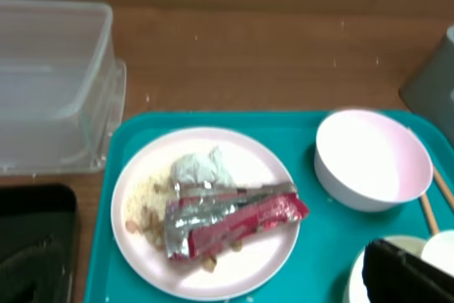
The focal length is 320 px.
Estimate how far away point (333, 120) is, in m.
0.36
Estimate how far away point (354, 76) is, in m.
0.48
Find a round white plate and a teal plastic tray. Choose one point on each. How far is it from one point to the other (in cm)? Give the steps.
Round white plate: at (246, 268), depth ≈ 28.9 cm
Teal plastic tray: at (305, 288), depth ≈ 28.6 cm
Difference across the image ≈ 5.6 cm
Depth difference = 28.9 − 28.6 = 0.3 cm
Total distance = √(difference across the image² + depth difference²) = √(5.6² + 0.3²) = 5.6 cm
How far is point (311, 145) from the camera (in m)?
0.39
